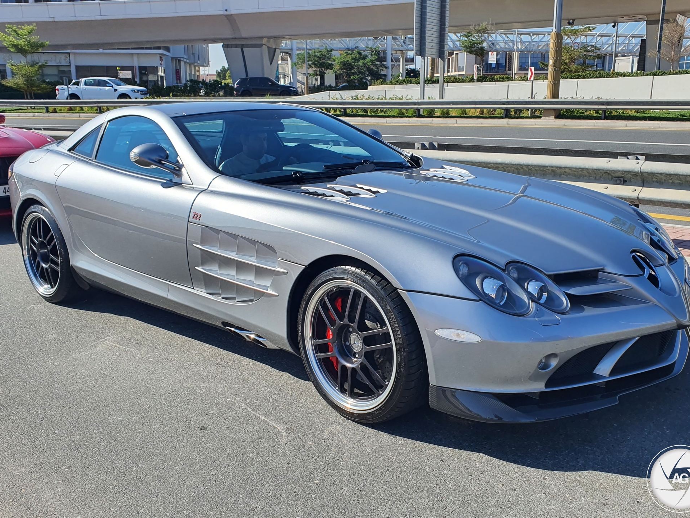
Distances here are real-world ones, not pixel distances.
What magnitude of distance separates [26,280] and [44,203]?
110cm

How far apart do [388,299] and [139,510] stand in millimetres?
1221

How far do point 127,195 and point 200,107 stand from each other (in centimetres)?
76

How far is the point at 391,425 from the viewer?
316cm

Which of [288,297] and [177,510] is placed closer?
[177,510]

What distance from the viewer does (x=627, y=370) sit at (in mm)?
2878

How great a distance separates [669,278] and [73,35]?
197 ft

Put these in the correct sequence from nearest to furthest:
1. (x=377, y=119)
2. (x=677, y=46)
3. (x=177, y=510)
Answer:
(x=177, y=510) → (x=377, y=119) → (x=677, y=46)

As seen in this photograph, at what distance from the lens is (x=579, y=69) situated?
39552 mm

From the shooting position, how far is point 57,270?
15.8 ft

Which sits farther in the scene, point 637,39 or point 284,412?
point 637,39

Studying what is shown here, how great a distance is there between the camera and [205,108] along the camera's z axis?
445cm

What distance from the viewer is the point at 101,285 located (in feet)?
14.8

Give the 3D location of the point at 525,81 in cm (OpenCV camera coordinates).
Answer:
(952, -931, 3753)

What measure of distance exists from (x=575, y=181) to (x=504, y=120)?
51.9 ft

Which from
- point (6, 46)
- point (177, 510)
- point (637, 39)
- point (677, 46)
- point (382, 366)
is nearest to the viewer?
point (177, 510)

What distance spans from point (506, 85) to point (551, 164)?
107 ft

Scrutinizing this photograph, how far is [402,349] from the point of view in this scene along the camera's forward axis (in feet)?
9.44

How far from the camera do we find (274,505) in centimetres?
259

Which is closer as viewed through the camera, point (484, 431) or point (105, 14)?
point (484, 431)

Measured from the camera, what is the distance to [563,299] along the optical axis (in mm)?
2796

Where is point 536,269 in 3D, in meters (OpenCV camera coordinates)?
(0.77, 0.04, 2.87)

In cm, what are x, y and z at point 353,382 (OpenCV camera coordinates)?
(4, 55, 319)
